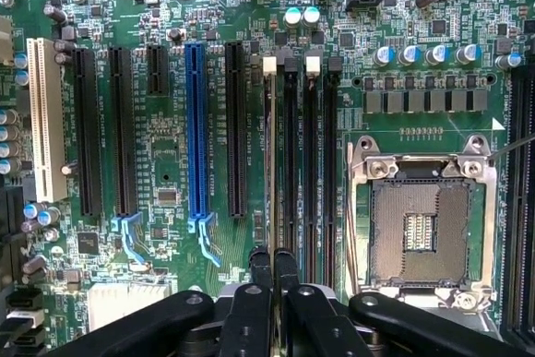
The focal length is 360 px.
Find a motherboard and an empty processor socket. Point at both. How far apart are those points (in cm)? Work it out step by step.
Motherboard: at (167, 170), depth: about 20.0 cm
Empty processor socket: at (419, 225), depth: about 19.0 cm
Offset in the image plane: about 13.8 cm
Depth offset = 20.0 - 19.0 = 1.0 cm
Total distance = sqrt(offset in the image plane^2 + depth offset^2) = sqrt(13.8^2 + 1.0^2) = 13.8 cm
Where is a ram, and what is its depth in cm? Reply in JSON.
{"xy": [269, 160], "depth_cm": 19.3}
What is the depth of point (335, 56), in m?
0.172
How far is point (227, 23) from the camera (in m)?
0.191
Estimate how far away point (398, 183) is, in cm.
18.8
